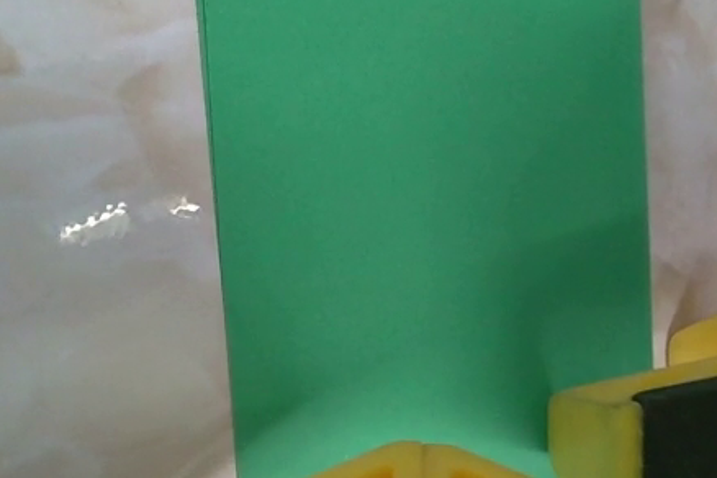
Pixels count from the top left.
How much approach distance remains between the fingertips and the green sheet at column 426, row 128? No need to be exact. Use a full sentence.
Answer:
Along the tool axis, the green sheet at column 426, row 128 sits beyond the tool tip by 5 centimetres.
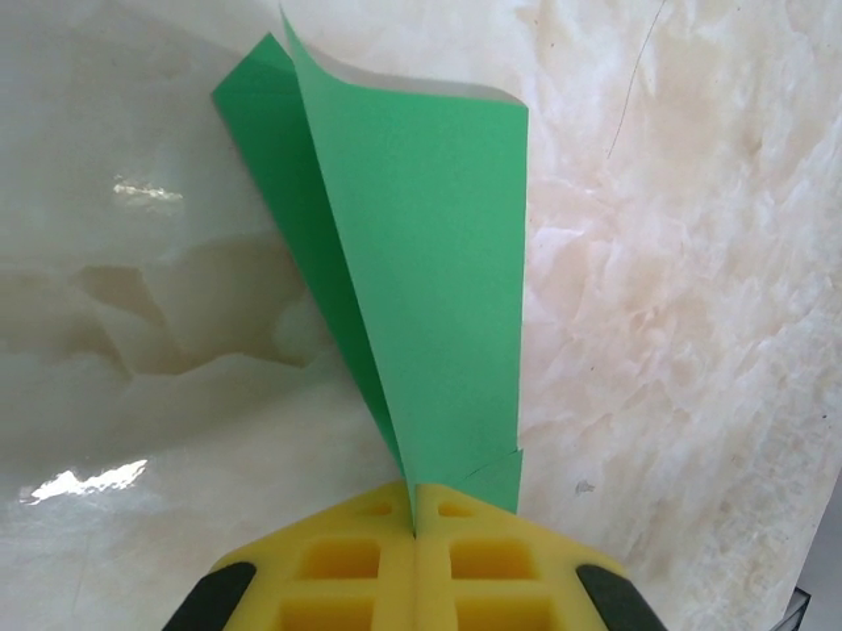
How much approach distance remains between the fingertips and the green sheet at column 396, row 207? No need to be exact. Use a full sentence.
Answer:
Along the tool axis, the green sheet at column 396, row 207 sits beyond the tool tip by 5 centimetres.
